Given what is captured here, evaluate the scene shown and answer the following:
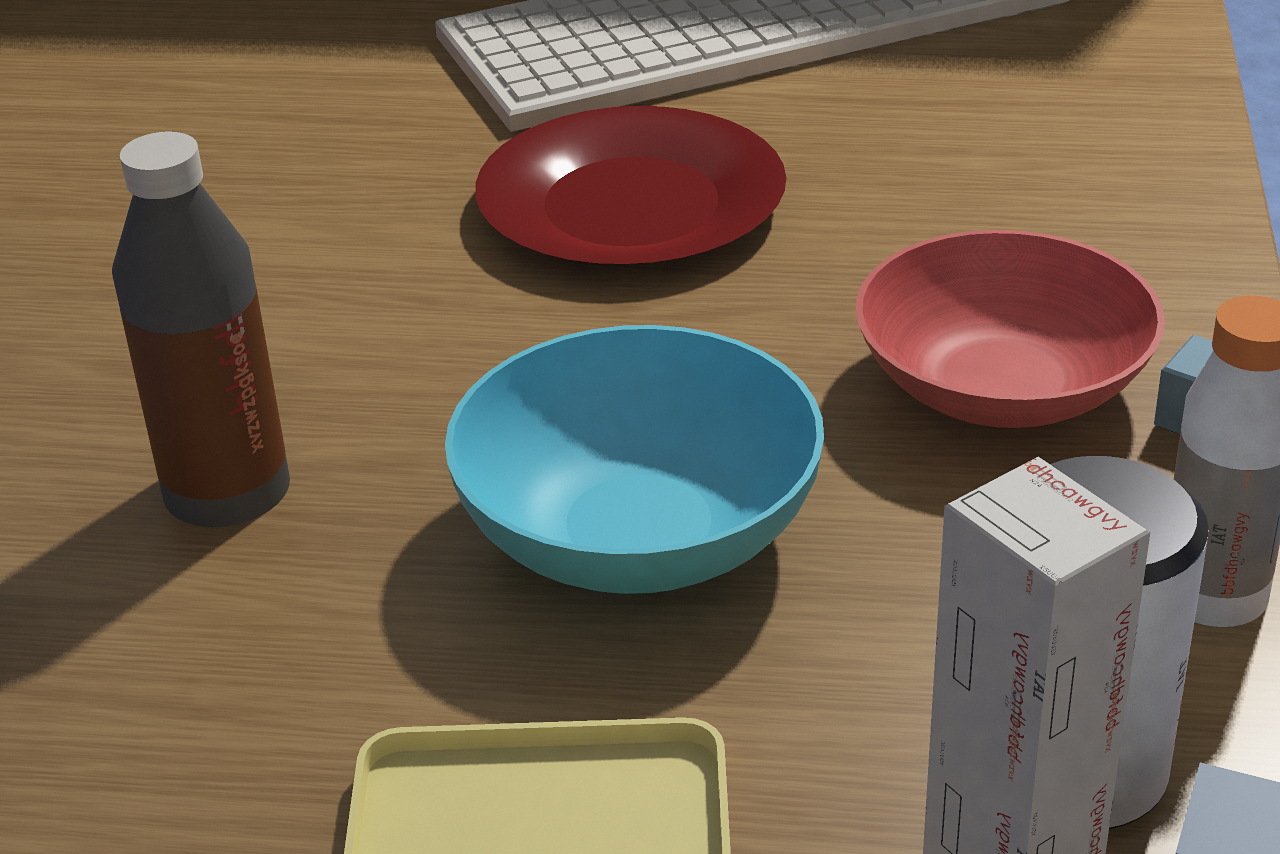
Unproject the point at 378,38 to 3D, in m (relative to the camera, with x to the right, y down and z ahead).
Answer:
(-0.157, -0.234, 1.258)

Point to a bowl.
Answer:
[635, 456]

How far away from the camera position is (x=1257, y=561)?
0.80 meters

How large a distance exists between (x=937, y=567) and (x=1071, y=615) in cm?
27.9

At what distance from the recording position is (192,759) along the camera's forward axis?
0.78 meters

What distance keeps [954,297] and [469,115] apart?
0.33 meters

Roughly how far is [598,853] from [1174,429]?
0.34 meters

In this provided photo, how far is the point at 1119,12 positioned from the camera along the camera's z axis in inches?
49.10

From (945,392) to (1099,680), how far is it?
0.30m

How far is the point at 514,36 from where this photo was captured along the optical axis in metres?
1.22

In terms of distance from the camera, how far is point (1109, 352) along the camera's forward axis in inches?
37.21

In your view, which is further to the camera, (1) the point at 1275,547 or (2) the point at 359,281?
(2) the point at 359,281

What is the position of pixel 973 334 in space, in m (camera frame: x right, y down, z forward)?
(0.156, -0.043, 0.976)

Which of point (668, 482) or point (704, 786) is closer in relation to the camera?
point (704, 786)

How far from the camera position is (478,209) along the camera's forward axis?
1.09 meters

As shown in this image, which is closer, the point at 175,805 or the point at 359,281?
the point at 175,805

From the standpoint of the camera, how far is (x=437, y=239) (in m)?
1.07

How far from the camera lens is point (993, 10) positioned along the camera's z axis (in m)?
1.24
